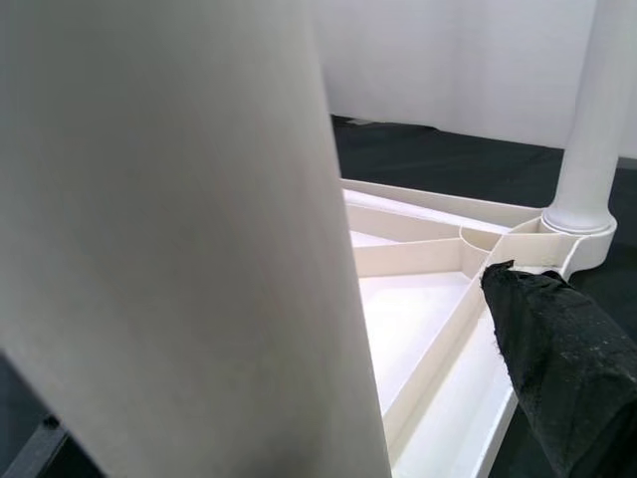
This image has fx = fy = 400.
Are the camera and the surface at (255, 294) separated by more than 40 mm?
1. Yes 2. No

1

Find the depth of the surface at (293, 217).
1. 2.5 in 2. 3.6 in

1

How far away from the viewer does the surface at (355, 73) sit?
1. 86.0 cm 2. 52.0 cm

1

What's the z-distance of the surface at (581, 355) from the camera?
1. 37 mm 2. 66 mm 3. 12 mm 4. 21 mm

2

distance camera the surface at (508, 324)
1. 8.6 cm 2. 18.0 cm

1

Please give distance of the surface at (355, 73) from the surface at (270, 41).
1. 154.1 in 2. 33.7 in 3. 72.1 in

2

